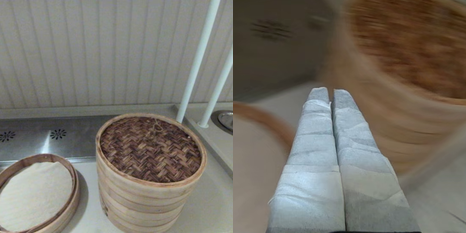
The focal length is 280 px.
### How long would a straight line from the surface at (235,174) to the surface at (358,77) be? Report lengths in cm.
24.9 centimeters

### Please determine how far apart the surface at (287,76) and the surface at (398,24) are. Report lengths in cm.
26.8 centimeters

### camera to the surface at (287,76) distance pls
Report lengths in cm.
60.7 centimeters

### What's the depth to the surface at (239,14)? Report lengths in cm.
64.6 centimeters

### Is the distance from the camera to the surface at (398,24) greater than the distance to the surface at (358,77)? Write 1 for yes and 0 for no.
1

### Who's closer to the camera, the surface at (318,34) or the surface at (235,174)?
the surface at (235,174)

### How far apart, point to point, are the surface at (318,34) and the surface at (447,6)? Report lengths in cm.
33.2 centimeters

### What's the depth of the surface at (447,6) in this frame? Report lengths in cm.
47.6 centimeters

